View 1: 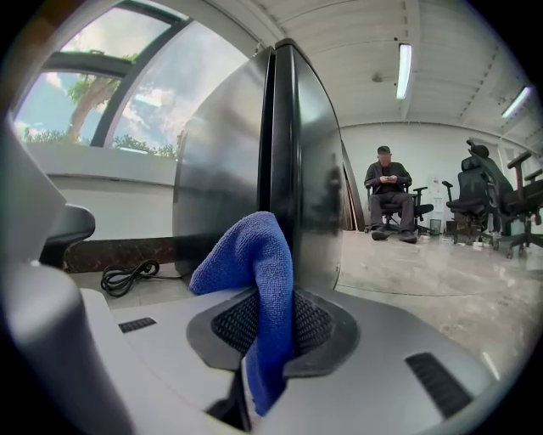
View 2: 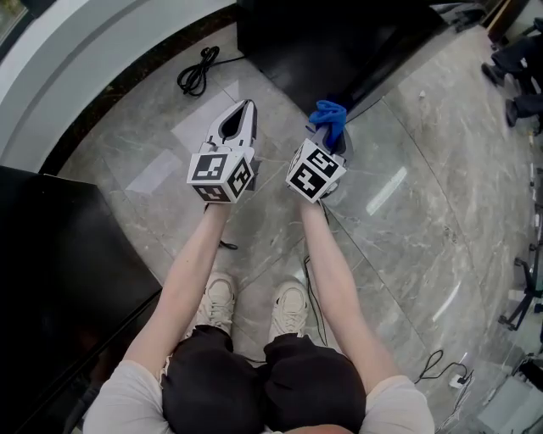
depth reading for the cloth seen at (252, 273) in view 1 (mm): 94
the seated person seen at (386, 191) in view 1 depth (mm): 1361
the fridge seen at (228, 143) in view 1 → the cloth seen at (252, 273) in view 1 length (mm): 154
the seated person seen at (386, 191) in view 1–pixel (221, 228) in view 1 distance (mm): 2011
